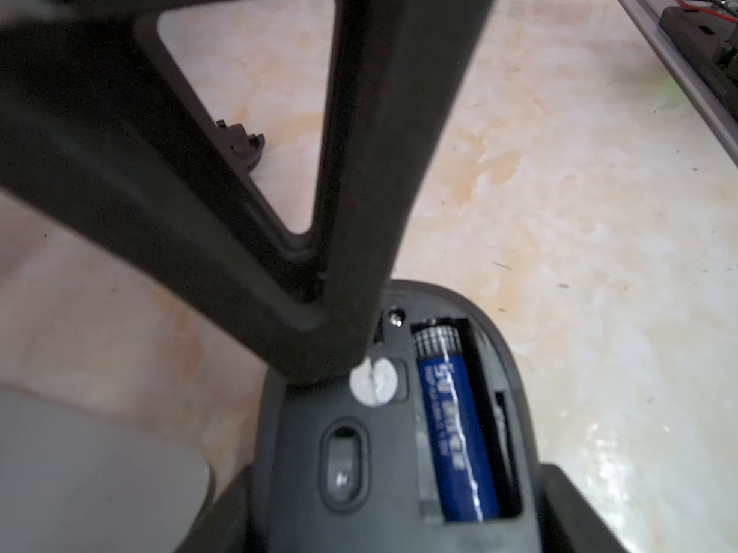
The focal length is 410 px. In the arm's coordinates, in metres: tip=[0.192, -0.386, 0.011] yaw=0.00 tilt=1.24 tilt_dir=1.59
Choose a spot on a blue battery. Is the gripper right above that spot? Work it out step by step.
Blue battery: pixel (451, 437)
Spot straight below the gripper: (397, 491)
Gap right in the image ≈ 0.011 m
Gap up in the image ≈ 0.002 m
Image right, in the arm's axes = (cos(yaw), sin(yaw)) = (cos(0.00), sin(0.00)) = (1.000, 0.000)
Image up, in the arm's axes = (-sin(yaw), cos(yaw)) = (0.000, 1.000)
Move = gap right × image right + gap up × image up = 0.011 × (1.000, 0.000) + 0.002 × (0.000, 1.000) = (0.011, 0.002) m
Goal = tip + move = (0.192, -0.386) + (0.011, 0.002) = (0.203, -0.384) m
Distance to move = √(0.011² + 0.002²) = 0.011 m
Lined up (within 0.02 m)? 0.011 < 0.02, so yes
